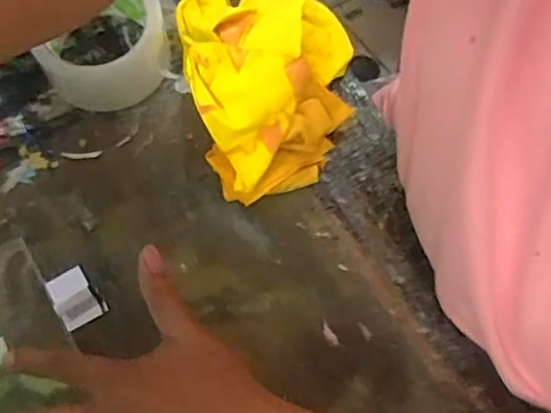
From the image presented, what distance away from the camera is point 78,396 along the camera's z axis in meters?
0.370

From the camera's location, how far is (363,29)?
59.13 inches

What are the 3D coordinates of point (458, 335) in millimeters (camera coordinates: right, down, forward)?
(128, 90, 427)

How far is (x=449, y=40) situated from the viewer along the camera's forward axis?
295 millimetres

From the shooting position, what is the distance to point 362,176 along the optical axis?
46.9cm

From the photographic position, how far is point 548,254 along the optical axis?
295 millimetres

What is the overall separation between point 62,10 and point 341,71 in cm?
30.2

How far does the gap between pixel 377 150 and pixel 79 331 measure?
0.256 meters

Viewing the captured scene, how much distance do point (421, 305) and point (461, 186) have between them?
131mm

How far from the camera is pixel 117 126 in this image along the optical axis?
48.0 centimetres

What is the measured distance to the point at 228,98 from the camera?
0.451 meters

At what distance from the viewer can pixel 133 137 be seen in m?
0.478

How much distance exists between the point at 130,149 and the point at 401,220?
0.211m

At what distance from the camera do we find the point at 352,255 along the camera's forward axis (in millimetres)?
445

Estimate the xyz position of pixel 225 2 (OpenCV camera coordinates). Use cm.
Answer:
(-3.9, -15.7, 48.9)

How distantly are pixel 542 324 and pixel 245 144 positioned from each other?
0.752 ft

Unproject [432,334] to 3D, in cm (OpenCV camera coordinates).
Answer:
(11.0, 8.9, 42.8)

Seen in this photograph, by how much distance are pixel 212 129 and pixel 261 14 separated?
103 millimetres
